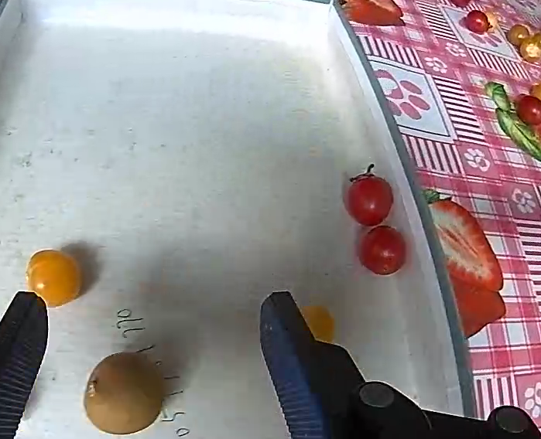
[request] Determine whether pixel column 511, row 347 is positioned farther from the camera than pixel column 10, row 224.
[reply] Yes.
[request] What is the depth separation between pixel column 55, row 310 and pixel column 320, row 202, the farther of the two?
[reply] Around 6 centimetres.
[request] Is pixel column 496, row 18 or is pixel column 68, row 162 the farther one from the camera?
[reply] Pixel column 496, row 18.
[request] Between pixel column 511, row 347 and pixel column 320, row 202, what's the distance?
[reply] Around 13 centimetres.
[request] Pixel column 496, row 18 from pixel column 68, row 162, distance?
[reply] Around 40 centimetres.
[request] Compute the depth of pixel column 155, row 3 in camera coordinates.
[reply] Around 27 centimetres.
